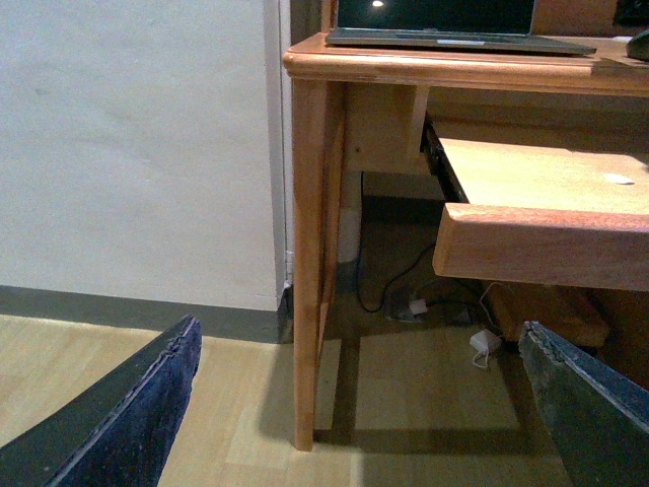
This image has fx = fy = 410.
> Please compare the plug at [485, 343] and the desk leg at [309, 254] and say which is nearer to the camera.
The desk leg.
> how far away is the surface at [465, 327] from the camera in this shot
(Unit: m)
Approximately 1.138 m.
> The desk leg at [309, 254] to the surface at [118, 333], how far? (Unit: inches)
Approximately 29.9 in.
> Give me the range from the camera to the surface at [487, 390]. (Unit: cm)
Approximately 95.1 cm.
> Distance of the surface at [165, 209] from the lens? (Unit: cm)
Approximately 86.9 cm.
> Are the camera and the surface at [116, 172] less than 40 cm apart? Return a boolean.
False
